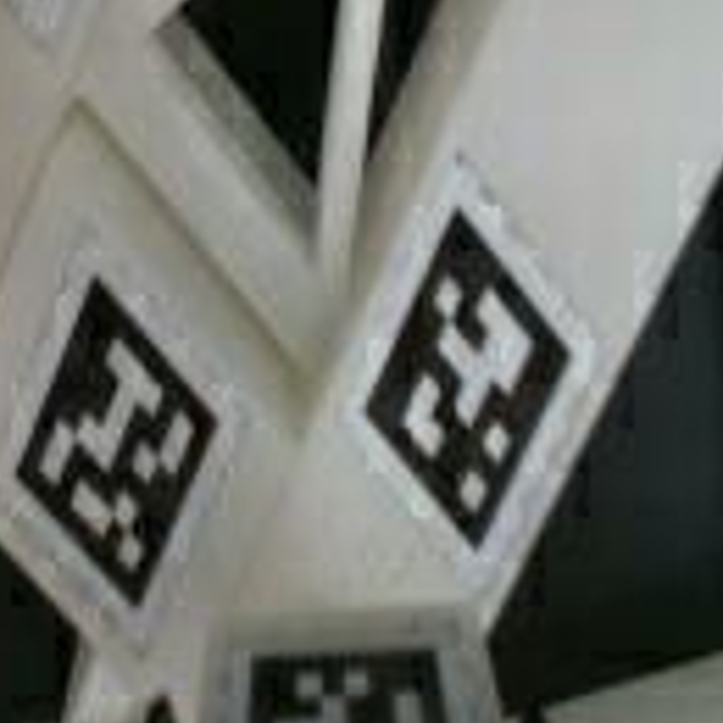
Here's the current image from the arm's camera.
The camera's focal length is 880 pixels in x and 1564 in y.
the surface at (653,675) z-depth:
244 millimeters
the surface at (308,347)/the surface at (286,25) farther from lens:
The surface at (286,25)
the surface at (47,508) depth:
120 millimeters
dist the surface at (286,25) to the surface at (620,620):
125 millimeters
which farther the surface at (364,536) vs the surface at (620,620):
The surface at (620,620)
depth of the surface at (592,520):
234 millimeters
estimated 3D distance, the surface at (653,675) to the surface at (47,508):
177 millimeters
